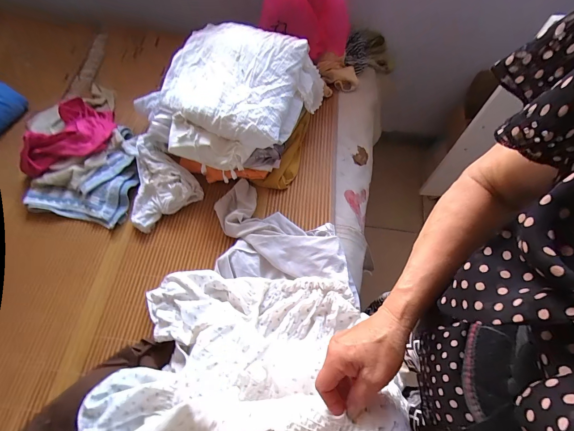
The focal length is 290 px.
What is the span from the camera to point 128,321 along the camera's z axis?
0.59m

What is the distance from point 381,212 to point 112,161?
1.03m

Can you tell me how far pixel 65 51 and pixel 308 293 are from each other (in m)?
1.16

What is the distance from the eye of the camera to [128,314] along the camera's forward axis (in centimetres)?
59.5

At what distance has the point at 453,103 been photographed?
113.2cm

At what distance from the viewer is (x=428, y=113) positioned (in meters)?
1.15

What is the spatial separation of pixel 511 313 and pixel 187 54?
784 mm

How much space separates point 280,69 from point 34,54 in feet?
3.16

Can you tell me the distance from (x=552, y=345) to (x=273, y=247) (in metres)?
0.49

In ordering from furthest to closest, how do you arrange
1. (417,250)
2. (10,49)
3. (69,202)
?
(10,49) → (69,202) → (417,250)

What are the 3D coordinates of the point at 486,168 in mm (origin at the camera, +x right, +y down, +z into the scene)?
(203, -48, 299)

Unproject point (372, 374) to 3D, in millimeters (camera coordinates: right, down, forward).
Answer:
(80, 150, 275)

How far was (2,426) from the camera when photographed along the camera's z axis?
0.51 meters

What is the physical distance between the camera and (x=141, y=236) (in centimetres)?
66.4

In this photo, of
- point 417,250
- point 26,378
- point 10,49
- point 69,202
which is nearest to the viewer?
point 417,250

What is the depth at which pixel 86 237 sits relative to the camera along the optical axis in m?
0.68

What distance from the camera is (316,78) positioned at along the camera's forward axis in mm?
723

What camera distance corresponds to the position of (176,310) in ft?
1.85

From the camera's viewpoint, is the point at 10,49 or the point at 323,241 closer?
the point at 323,241

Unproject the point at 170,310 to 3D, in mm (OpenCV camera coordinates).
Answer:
(-225, 183, 563)

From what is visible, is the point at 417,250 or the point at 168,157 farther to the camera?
the point at 168,157

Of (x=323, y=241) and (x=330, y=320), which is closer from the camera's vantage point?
(x=330, y=320)

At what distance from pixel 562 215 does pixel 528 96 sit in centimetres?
12.2
